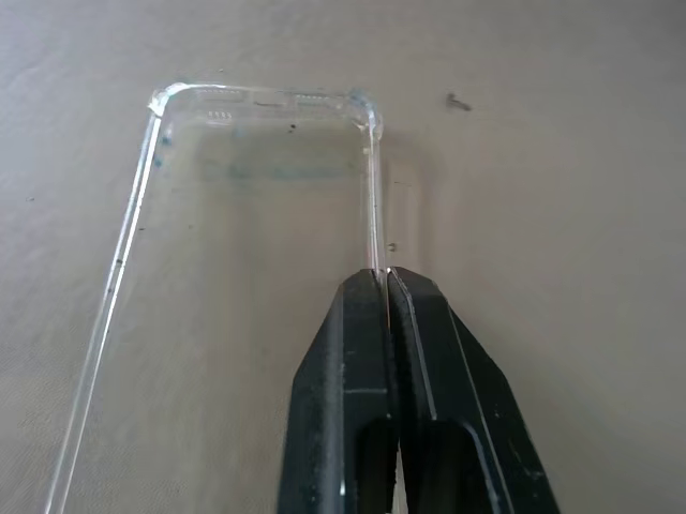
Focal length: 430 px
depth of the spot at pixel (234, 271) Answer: Approximately 4.1 inches.
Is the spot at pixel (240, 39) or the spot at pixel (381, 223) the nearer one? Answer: The spot at pixel (381, 223).
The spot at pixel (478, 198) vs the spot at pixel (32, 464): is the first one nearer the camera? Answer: No.
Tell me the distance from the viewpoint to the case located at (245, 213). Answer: Approximately 4.4 inches.
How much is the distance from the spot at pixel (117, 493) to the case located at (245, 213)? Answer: Approximately 2.7 inches.
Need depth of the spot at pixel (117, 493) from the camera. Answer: Approximately 3.3 inches.
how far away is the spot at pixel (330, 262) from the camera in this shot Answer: Approximately 4.2 inches.
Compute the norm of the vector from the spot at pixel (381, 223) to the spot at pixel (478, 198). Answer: Approximately 1.1 inches.
